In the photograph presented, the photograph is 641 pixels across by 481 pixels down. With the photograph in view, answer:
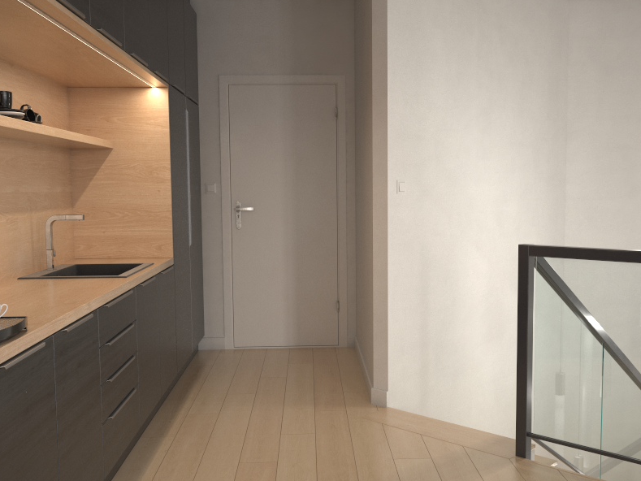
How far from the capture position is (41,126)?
10.5ft

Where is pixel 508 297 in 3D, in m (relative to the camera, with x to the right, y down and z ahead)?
(1.34, 0.41, 5.09)

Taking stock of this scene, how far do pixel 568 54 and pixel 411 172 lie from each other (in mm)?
2236

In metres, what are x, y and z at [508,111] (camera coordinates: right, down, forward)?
(1.30, -0.89, 4.97)

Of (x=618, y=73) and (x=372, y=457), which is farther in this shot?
(x=618, y=73)

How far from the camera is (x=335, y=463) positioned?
130 inches

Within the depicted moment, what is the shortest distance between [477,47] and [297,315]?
2.44 meters

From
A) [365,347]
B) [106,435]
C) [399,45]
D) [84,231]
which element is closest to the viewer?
[106,435]

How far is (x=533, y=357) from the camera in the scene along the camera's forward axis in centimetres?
339

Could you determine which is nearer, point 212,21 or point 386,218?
point 386,218

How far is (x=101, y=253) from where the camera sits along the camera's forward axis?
4.42 m

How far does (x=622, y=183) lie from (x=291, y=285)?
276cm

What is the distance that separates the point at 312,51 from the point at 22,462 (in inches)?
163

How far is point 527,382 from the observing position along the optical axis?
10.9 ft

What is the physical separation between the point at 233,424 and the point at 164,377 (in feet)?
1.70

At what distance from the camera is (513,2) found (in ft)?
16.3

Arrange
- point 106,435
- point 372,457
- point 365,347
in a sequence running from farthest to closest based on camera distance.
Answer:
1. point 365,347
2. point 372,457
3. point 106,435

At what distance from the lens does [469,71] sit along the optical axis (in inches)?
181

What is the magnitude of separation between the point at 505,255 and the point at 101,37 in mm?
3158

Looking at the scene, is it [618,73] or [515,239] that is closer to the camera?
[515,239]

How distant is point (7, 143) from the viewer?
346 centimetres

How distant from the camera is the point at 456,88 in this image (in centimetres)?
451

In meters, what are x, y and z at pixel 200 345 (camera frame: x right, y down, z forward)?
(-0.95, 0.83, 5.70)
